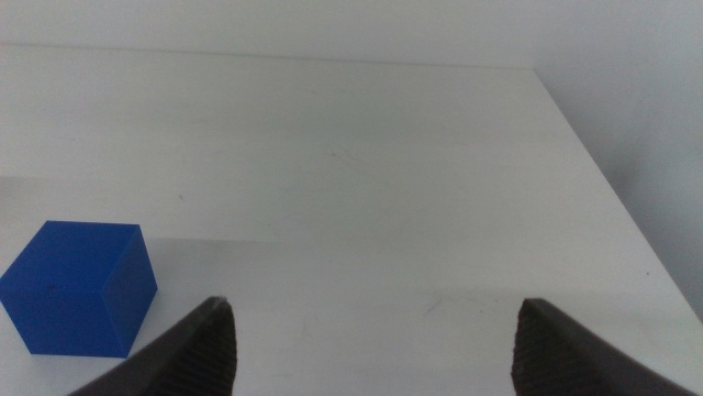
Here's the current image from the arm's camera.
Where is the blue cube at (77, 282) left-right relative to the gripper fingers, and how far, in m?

Left: 0.14 m.

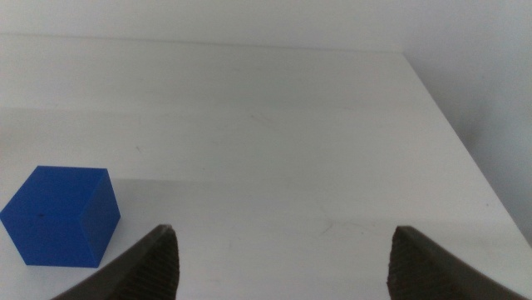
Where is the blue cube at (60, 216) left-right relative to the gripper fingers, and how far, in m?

Left: 0.14 m.

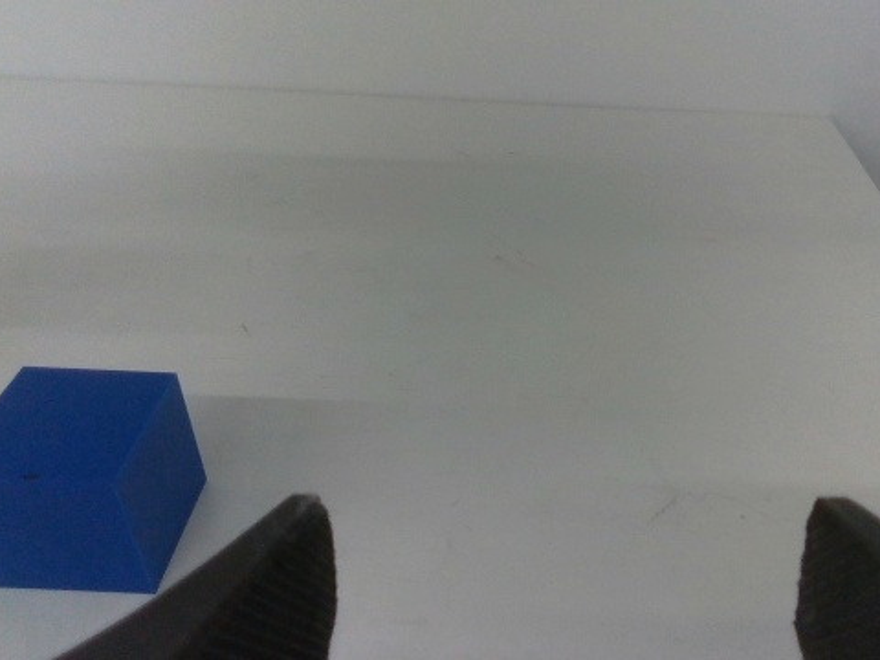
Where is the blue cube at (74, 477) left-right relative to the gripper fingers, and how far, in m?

Left: 0.14 m.

